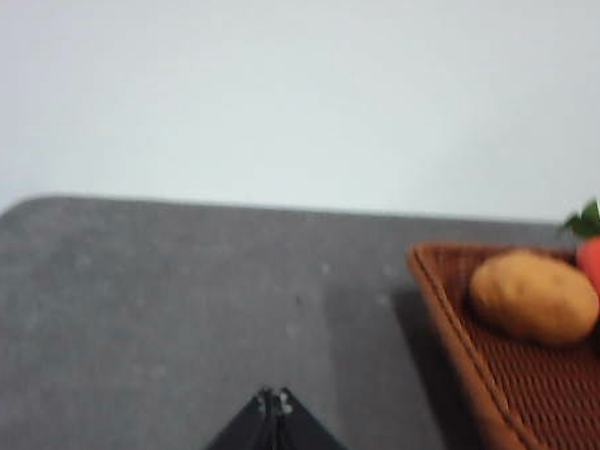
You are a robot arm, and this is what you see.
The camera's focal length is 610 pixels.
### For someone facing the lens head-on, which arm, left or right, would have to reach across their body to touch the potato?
right

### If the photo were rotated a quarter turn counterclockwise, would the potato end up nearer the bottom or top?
top

